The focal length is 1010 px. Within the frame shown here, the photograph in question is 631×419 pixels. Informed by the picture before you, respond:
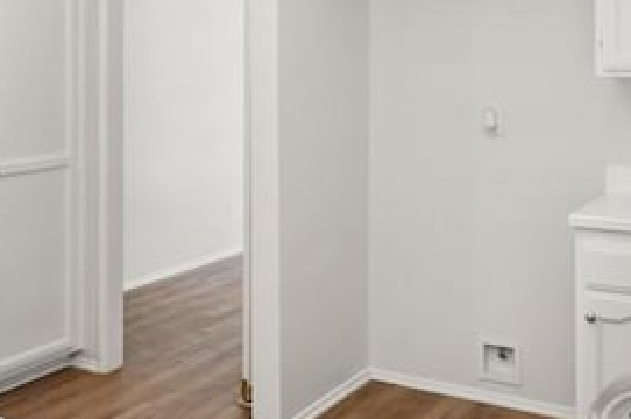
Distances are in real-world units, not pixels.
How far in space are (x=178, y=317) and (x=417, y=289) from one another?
5.41ft

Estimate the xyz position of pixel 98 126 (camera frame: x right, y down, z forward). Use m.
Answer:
(-0.96, -0.37, 4.39)

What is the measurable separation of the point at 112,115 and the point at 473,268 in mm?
1683

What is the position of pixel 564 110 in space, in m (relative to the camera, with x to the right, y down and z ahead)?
(0.96, -0.39, 4.08)

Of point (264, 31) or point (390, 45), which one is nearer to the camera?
point (264, 31)

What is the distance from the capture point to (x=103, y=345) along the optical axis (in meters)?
4.49

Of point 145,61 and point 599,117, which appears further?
point 145,61

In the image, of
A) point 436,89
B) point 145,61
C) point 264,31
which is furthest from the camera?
point 145,61

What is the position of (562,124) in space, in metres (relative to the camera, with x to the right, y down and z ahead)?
(0.95, -0.34, 4.09)

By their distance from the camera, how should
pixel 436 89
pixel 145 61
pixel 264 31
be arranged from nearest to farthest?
pixel 264 31 → pixel 436 89 → pixel 145 61

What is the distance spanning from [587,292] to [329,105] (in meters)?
1.21

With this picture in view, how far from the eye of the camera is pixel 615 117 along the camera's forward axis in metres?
3.98

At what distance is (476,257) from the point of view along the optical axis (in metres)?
4.32

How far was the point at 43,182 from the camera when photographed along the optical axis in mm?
4195

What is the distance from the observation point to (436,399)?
4359mm

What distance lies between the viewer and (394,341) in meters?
4.51

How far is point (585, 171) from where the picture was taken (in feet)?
13.3

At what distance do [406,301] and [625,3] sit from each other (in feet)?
5.14

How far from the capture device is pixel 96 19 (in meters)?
4.30

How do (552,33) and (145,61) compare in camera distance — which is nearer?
(552,33)

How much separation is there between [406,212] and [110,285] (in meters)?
1.35

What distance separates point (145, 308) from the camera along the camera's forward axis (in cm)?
577

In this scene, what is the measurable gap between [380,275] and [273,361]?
0.89 metres
